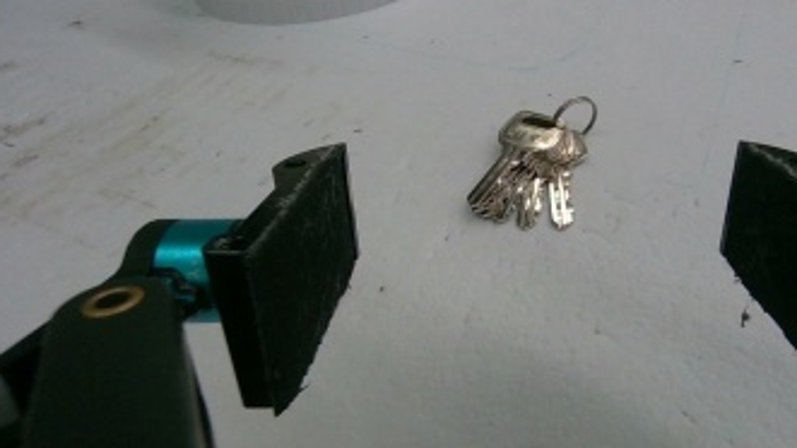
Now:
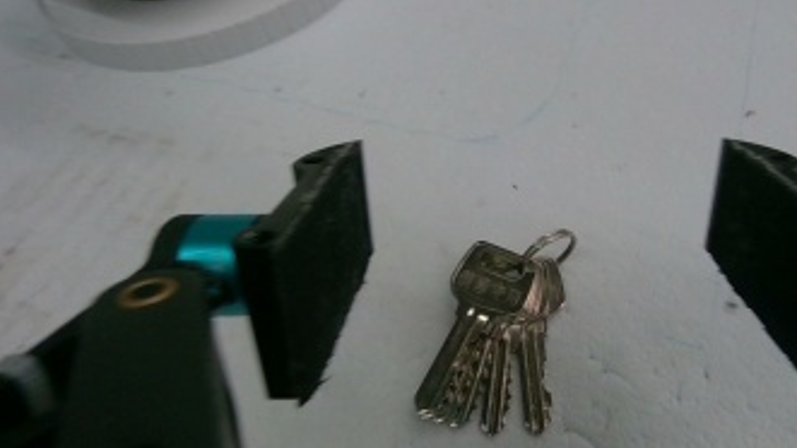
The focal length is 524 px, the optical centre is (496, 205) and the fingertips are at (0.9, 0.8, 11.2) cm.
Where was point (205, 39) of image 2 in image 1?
[314, 1]
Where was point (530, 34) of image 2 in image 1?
[566, 13]
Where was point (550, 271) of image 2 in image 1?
[575, 137]
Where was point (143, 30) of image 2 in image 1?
out of view
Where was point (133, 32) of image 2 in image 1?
out of view
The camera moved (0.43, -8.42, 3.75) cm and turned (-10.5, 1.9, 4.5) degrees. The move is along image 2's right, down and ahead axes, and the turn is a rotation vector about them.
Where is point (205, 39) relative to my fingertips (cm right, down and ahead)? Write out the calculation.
In image 1: (314, 1)
Lens distortion: small
With the camera's turn undone = (314, 1) rotated by (10.5, -1.9, -4.5) degrees = (255, -105)
Disparity in y = -105 - 39 = -144 px
Pixels from centre = -105 - 205 = -310 px
Depth = (focal length * move down - pixels from centre * move ahead) / disparity = (524 * (-8.42) - (-310) * 3.75) / (-144) = (-4412.08 - (-1162.5)) / (-144) = -3249.58 / (-144) = 22.6 cm
Right of the camera: about -12.7 cm
Down from the camera: about -7.2 cm
From the fingertips = (right, down, depth) - fingertips = (-12.7, -7.2, 22.6) - (0.9, 0.8, 11.2) = (-13.6, -8.0, 11.4) cm
Between the fingers? no
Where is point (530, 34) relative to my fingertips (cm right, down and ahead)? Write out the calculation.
In image 1: (566, 13)
Lens distortion: small
With the camera's turn undone = (566, 13) rotated by (10.5, -1.9, -4.5) degrees = (533, -109)
Disparity in y = -109 - 34 = -143 px
Pixels from centre = -109 - 205 = -314 px
Depth = (focal length * move down - pixels from centre * move ahead) / disparity = (524 * (-8.42) - (-314) * 3.75) / (-143) = (-4412.08 - (-1177.5)) / (-143) = -3234.58 / (-143) = 22.6 cm
Right of the camera = (x - centre x) * depth / focal length = (530 - 496) * 22.6 / 524 = 1.5 cm
Down from the camera = (y - centre y) * depth / focal length = (34 - 205) * 22.6 / 524 = -7.4 cm
From the fingertips = (right, down, depth) - fingertips = (1.5, -7.4, 22.6) - (0.9, 0.8, 11.2) = (0.6, -8.2, 11.4) cm
Between the fingers? no
